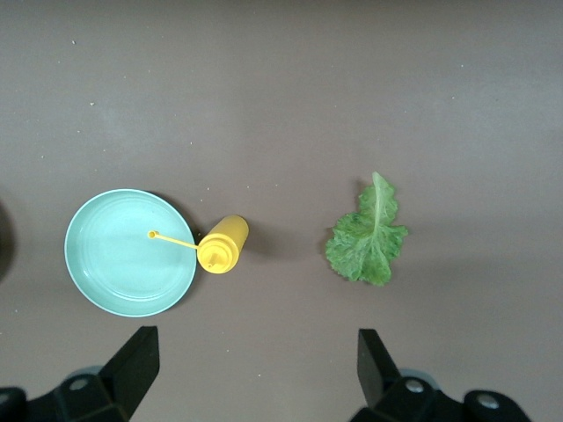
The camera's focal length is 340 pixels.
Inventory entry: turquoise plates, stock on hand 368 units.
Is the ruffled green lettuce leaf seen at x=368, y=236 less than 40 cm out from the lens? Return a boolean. false
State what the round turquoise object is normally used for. It is a plate, normally used for serving or holding food.
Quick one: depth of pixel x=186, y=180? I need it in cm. 51.5 cm
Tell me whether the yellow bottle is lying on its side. Yes, the yellow bottle is lying on its side.
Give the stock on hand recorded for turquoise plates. 368 units
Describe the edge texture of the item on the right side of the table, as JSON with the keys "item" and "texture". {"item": "leaf", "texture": "ruffled"}
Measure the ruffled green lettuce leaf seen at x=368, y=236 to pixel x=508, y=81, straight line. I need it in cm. 30.5 cm
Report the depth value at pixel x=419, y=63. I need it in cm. 48.9 cm
